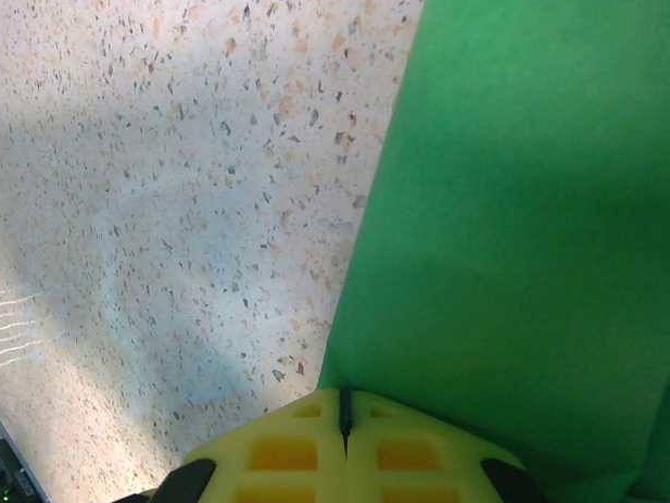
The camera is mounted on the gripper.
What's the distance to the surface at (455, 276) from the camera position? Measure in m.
0.072 metres
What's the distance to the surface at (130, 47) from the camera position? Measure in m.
0.135 metres
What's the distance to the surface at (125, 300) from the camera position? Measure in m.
0.172 metres
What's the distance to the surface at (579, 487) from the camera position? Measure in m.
0.064 metres
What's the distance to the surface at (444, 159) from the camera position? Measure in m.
0.070 metres
